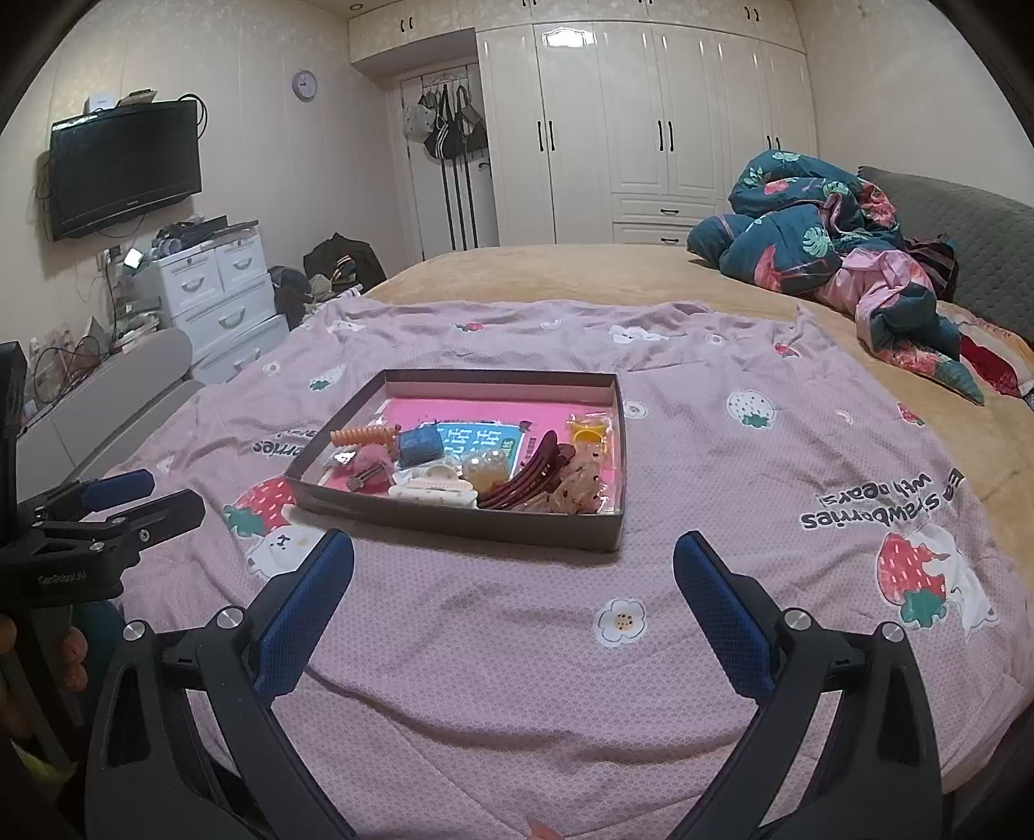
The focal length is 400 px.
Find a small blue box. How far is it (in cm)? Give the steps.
Location: (418, 444)
Edge pixels: (399, 451), (441, 439)
Size in pixels = √((441 − 399)² + (451 − 439)²) = 44 px
True size ≈ 4.3 cm
Depth = focal length × true size / size in pixels = 400 × 4.3 / 44 = 39.1 cm
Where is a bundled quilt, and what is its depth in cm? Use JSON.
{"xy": [809, 229], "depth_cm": 78.7}
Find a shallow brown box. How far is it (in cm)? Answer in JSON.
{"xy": [594, 532], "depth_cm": 27.8}
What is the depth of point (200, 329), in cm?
109.9
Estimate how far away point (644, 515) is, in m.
0.310
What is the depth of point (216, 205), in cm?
130.7
